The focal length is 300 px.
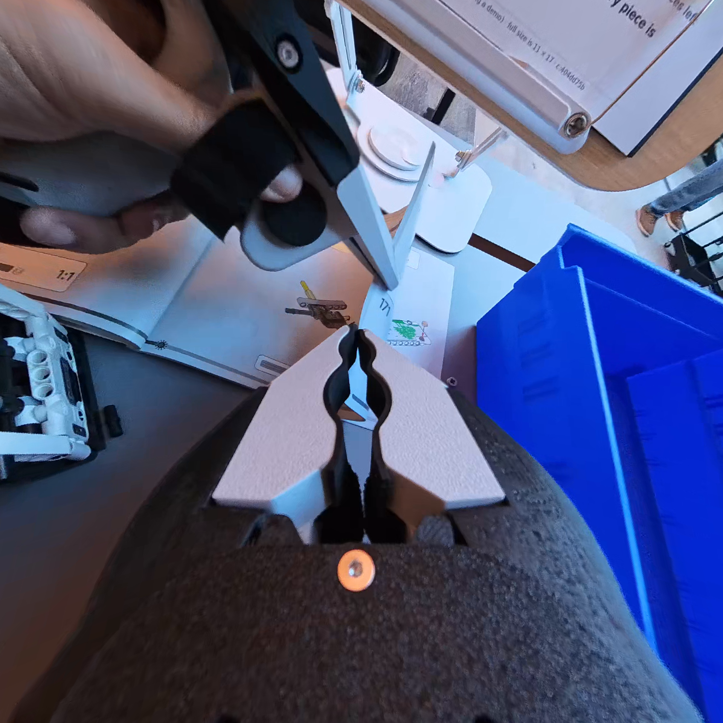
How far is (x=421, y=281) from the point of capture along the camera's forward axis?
26.7 centimetres

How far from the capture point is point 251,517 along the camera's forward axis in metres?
0.061

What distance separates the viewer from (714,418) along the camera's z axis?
247 millimetres

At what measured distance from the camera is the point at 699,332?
0.799 ft

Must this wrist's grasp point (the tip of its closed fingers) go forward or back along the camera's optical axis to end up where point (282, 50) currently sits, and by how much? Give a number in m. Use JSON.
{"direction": "back", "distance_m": 0.063}

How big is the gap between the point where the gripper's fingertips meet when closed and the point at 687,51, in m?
0.228

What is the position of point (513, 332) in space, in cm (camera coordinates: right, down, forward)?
(10.8, -2.0, 21.6)

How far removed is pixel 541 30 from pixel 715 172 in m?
3.141

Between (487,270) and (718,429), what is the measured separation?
0.740 feet

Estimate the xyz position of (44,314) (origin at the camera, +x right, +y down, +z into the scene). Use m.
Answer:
(-0.147, -0.022, 0.141)

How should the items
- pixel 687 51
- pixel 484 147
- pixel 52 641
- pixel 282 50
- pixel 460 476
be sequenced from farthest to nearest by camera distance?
pixel 484 147, pixel 687 51, pixel 52 641, pixel 282 50, pixel 460 476

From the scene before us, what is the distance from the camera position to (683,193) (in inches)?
86.00

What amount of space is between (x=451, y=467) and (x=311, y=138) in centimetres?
11.5

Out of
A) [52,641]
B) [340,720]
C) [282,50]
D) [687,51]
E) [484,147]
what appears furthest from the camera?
[484,147]

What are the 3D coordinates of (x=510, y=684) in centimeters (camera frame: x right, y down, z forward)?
(1.9, 4.1, 3.9)

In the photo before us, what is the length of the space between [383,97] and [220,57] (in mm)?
332

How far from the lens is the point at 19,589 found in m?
0.126

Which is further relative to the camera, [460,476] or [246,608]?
[460,476]

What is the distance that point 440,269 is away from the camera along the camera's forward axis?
281mm

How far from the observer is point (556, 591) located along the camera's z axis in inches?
1.97

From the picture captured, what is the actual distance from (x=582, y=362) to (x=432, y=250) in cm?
17.8

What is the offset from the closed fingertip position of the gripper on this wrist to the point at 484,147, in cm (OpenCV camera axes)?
(10.8, -17.1, 11.2)

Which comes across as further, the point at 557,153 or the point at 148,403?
the point at 557,153

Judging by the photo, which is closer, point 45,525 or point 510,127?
point 45,525

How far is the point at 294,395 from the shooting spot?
0.302 feet

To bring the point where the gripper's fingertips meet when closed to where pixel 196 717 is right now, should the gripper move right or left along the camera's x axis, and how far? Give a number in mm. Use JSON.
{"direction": "left", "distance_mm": 19}

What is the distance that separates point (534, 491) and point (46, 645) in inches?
7.69
